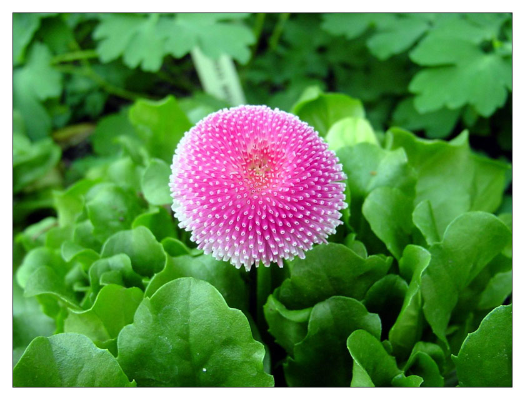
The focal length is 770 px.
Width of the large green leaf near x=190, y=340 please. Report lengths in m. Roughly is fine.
approx. 0.03 m
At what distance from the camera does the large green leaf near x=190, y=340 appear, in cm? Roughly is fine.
approx. 17 cm
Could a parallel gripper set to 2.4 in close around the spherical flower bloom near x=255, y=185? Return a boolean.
true
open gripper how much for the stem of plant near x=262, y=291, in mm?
approx. 3 mm
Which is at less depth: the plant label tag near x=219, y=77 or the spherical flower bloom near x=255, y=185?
the spherical flower bloom
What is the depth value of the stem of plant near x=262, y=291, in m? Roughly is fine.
approx. 0.19 m
